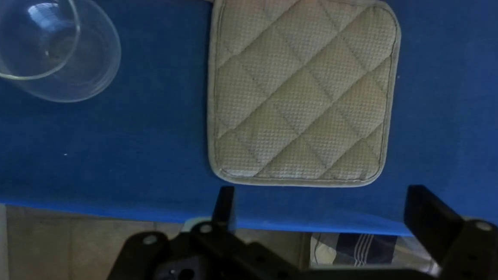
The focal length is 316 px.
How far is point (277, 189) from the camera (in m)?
0.36
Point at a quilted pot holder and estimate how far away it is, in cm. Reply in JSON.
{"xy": [303, 92], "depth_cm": 33.8}
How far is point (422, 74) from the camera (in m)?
0.37
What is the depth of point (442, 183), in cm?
40.0
